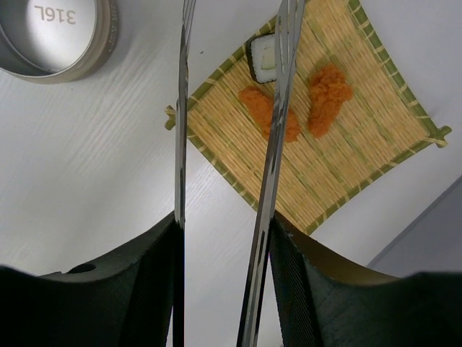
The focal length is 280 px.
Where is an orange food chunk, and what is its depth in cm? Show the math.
Location: (329, 90)
Opposite edges: (308, 121), (343, 73)
Size in the image = √((343 − 308)² + (121 − 73)²) = 59 px
Actual size ≈ 5.8 cm
Depth = focal length × actual size ÷ size in the image = 280 × 5.8 ÷ 59 = 27.5 cm
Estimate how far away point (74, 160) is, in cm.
30.2
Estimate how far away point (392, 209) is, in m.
0.353
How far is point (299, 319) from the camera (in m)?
0.081
